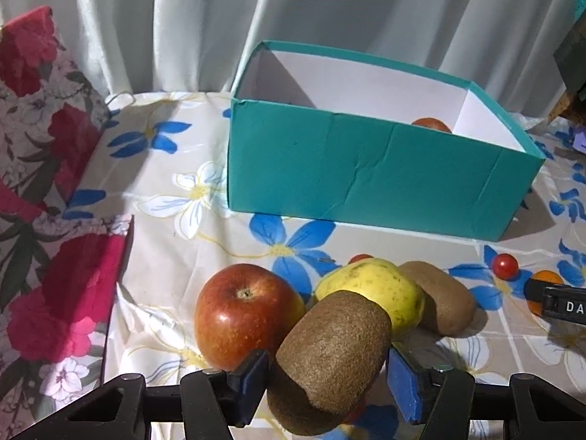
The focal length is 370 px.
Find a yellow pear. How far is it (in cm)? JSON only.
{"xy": [375, 278], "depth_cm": 23.0}
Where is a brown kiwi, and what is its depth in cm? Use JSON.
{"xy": [333, 353], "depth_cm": 13.1}
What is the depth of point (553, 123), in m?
0.651
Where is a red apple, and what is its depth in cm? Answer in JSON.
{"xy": [248, 308], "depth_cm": 20.1}
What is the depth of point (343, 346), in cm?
13.2
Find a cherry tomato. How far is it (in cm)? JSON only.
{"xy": [505, 267], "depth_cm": 32.5}
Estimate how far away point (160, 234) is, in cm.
29.7
